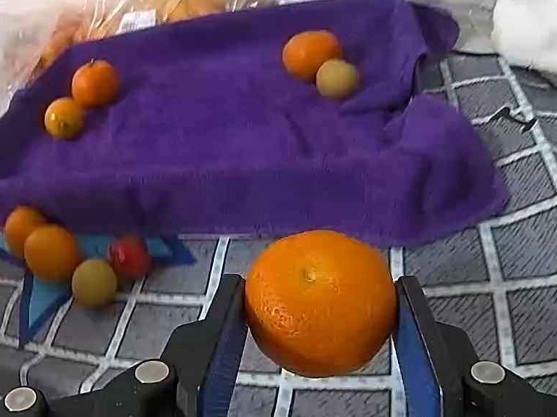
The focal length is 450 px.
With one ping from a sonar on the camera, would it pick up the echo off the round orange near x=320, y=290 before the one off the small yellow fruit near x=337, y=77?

Yes.

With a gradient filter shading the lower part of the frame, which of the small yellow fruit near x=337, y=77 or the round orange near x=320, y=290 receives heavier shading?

The round orange.

